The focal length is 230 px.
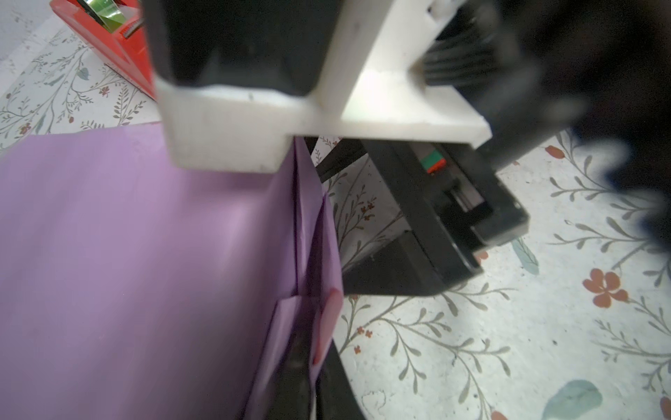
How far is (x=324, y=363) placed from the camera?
0.238 ft

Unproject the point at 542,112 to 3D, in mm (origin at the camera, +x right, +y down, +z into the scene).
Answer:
(69, -27, 71)

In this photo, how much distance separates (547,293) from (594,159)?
0.091 meters

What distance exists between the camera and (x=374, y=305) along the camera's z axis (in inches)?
5.60

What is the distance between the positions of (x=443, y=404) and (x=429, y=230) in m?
0.102

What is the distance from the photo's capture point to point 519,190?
0.151 metres

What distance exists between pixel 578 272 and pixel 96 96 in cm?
46.1

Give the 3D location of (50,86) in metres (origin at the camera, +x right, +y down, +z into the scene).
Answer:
(-0.353, -0.151, 0.311)

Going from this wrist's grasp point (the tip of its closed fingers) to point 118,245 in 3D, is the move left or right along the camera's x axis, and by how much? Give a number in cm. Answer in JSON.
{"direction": "left", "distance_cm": 7.2}

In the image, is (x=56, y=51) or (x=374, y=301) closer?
(x=374, y=301)

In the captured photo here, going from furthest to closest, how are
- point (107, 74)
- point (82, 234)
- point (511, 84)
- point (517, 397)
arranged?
point (107, 74)
point (517, 397)
point (82, 234)
point (511, 84)

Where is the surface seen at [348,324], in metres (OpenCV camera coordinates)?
(0.020, 0.066, 0.141)

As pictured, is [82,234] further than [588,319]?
No

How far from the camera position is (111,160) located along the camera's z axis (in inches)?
4.26

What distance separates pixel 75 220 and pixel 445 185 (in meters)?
0.141

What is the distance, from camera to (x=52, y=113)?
0.287 m

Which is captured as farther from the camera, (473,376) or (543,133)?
(473,376)

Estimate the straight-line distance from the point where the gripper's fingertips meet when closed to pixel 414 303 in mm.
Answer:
74

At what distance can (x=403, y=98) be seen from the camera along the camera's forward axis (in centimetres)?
6.2

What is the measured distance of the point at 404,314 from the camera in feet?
0.452

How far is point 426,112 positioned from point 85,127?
0.354m

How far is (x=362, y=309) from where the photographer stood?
5.63 inches

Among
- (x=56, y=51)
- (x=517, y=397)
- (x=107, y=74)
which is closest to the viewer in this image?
(x=517, y=397)

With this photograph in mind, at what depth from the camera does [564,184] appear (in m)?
0.147

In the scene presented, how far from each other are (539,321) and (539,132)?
0.342ft

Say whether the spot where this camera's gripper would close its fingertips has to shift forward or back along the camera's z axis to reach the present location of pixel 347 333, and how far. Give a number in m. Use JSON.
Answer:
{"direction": "forward", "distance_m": 0.046}

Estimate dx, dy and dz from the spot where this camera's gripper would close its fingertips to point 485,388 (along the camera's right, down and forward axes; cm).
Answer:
(8.7, 3.5, 2.5)
